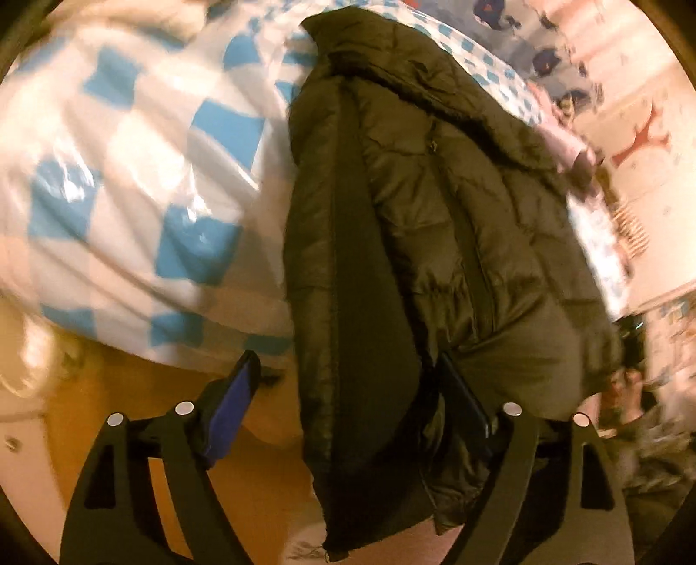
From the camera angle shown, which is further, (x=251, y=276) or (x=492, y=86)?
(x=492, y=86)

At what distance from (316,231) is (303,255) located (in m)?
0.013

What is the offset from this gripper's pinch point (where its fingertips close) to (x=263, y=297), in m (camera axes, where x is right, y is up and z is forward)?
(-0.068, 0.025, 0.089)

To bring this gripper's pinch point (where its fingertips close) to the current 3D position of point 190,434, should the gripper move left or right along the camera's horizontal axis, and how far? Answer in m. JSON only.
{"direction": "left", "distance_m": 0.047}

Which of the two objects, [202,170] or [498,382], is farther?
[202,170]

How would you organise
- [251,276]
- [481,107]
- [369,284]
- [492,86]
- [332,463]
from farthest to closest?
[492,86] → [481,107] → [251,276] → [369,284] → [332,463]

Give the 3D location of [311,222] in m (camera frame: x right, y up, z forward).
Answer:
(-0.016, 0.029, 0.121)

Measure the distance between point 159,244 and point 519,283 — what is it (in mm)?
251

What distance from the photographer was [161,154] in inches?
5.52

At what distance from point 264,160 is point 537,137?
1.827ft

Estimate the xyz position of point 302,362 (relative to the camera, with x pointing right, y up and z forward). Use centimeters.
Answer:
(-1.6, -2.9, 9.8)

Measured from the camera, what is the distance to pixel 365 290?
115 mm

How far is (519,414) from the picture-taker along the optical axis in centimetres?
6.5

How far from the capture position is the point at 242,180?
0.174 m

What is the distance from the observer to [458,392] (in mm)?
87

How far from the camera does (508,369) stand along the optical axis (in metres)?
0.121

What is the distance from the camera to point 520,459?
4.8cm

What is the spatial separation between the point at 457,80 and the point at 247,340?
0.422m

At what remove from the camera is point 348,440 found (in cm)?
8.8

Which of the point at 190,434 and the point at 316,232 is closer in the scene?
the point at 190,434

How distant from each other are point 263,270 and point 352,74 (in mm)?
222

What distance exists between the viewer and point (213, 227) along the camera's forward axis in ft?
0.574

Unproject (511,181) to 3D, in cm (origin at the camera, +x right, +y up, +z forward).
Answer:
(24.9, 15.7, 32.3)

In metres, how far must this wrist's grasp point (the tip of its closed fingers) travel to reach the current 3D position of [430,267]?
0.065

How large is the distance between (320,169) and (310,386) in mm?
110

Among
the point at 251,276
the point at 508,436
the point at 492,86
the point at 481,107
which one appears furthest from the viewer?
the point at 492,86

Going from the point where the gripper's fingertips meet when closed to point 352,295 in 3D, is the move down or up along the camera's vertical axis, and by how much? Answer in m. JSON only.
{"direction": "up", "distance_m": 0.031}
